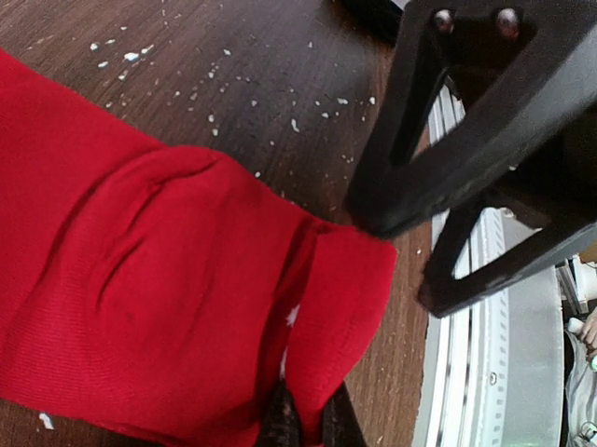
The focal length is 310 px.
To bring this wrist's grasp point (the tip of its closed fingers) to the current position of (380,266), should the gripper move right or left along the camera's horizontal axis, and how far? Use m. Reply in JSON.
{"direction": "right", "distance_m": 0.022}

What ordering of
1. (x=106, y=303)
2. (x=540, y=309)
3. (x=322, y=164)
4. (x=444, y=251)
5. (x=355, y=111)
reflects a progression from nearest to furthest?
1. (x=106, y=303)
2. (x=444, y=251)
3. (x=322, y=164)
4. (x=355, y=111)
5. (x=540, y=309)

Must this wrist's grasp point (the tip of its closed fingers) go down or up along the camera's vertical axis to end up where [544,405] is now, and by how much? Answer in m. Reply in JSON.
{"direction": "down", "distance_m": 0.191}

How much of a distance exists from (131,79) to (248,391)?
11.0cm

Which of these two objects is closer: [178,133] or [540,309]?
[178,133]

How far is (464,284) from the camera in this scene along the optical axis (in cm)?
10.3

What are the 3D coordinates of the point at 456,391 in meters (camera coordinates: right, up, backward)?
(0.093, -0.099, -0.163)

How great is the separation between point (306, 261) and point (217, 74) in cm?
8.4

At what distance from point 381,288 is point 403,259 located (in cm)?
7.2

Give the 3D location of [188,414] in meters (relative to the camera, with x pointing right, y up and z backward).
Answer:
(-0.031, -0.049, -0.070)

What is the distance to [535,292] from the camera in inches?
13.29

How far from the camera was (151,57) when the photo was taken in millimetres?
97

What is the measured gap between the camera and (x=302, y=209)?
0.387ft

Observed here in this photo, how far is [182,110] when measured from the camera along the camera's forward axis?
101 mm

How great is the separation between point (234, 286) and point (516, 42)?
3.99 inches

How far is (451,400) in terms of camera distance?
6.16 inches

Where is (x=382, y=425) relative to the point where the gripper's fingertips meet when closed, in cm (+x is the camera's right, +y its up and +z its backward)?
(3.3, -3.5, -2.7)

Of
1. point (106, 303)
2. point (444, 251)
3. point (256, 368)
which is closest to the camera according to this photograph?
point (106, 303)

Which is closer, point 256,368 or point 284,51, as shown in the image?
point 256,368

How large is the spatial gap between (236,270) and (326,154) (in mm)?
76

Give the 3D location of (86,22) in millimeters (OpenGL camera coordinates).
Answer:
(-85, 80, -81)

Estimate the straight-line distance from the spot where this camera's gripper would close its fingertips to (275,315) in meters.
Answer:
0.029

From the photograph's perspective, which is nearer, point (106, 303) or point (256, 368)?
point (106, 303)

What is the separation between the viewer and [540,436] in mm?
283

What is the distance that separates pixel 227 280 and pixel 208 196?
0.083 ft

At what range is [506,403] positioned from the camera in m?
0.207

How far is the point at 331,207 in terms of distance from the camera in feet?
0.442
